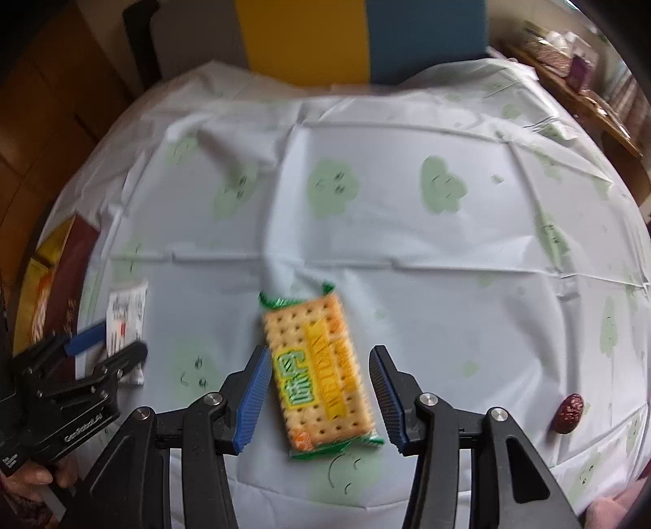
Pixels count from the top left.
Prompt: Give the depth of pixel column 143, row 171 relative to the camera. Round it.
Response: approximately 0.24 m

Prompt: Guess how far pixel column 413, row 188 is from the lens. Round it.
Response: approximately 0.19 m

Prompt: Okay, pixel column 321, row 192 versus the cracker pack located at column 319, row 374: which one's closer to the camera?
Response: the cracker pack located at column 319, row 374

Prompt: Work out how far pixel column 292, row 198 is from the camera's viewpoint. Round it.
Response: approximately 0.20 m

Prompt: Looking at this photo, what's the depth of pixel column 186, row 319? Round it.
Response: approximately 0.18 m

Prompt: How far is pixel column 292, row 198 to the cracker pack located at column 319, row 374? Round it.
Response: approximately 0.14 m

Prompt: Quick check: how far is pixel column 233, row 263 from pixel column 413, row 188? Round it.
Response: approximately 0.16 m

